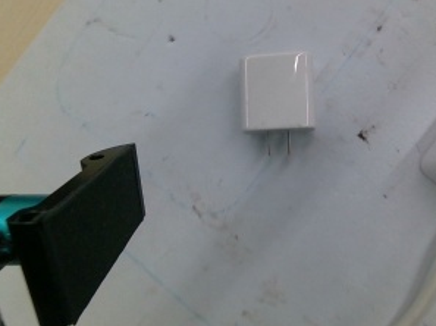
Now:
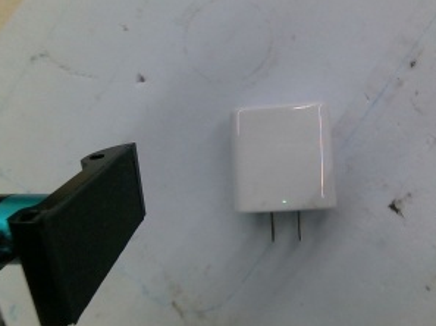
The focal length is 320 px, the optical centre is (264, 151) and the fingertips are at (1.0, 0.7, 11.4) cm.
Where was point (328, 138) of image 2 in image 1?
[311, 81]
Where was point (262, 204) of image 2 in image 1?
[261, 124]
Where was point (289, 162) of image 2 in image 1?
[282, 94]
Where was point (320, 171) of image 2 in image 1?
[304, 101]
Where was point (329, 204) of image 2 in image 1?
[310, 125]
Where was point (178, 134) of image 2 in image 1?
[199, 80]
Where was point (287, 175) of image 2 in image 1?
[280, 103]
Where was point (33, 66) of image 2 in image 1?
[88, 29]
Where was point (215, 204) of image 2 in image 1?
[226, 131]
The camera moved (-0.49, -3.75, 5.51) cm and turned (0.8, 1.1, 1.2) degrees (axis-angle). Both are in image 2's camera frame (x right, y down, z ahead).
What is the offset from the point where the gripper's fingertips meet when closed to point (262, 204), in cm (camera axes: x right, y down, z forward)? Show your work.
Match in image 1: (261, 124)
Lens distortion: small
With the camera's turn undone = (261, 124) rotated by (-0.8, -1.1, -1.2) degrees = (254, 129)
Disparity in y = 129 - 204 = -75 px
Pixels from centre = 129 - 151 = -22 px
Depth = (focal length * move down - pixels from centre * move ahead) / disparity = (320 * (-3.75) - (-22) * 5.51) / (-75) = (-1200 - (-121.22)) / (-75) = -1078.78 / (-75) = 14.4 cm
Right of the camera = (x - centre x) * depth / focal length = (262 - 264) * 14.4 / 320 = -0.1 cm
Down from the camera = (y - centre y) * depth / focal length = (204 - 151) * 14.4 / 320 = 2.4 cm
From the fingertips = (right, down, depth) - fingertips = (-0.1, 2.4, 14.4) - (1.0, 0.7, 11.4) = (-1.1, 1.7, 3.0) cm
Would the fingertips close on that exact spot? no
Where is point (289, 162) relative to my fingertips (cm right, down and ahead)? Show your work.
Match in image 1: (282, 94)
Lens distortion: small
With the camera's turn undone = (282, 94) rotated by (-0.8, -1.1, -1.2) degrees = (275, 98)
Disparity in y = 98 - 162 = -64 px
Pixels from centre = 98 - 151 = -53 px
Depth = (focal length * move down - pixels from centre * move ahead) / disparity = (320 * (-3.75) - (-53) * 5.51) / (-64) = (-1200 - (-292.03)) / (-64) = -907.97 / (-64) = 14.2 cm
Right of the camera = (x - centre x) * depth / focal length = (289 - 264) * 14.2 / 320 = 1.1 cm
Down from the camera = (y - centre y) * depth / focal length = (162 - 151) * 14.2 / 320 = 0.5 cm
From the fingertips = (right, down, depth) - fingertips = (1.1, 0.5, 14.2) - (1.0, 0.7, 11.4) = (0.1, -0.2, 2.8) cm
Would the fingertips close on that exact spot? no
